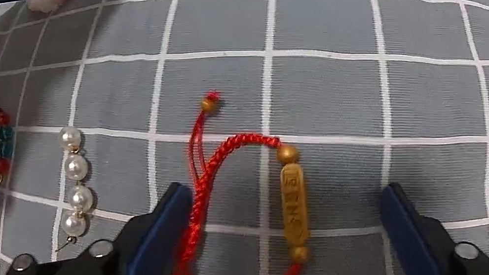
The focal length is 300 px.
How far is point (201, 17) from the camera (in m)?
0.137
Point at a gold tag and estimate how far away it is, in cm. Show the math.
Position in the image: (292, 179)
Edge pixels: (290, 163), (298, 246)
Size in the image = √((298 - 290)² + (246 - 163)²) = 83 px
Actual size ≈ 3.0 cm
Depth = focal length × actual size / size in the image = 300 × 3.0 / 83 = 10.8 cm
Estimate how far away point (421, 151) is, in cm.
11.2
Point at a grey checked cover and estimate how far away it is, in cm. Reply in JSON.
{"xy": [398, 6], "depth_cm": 13.6}
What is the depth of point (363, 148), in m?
0.114
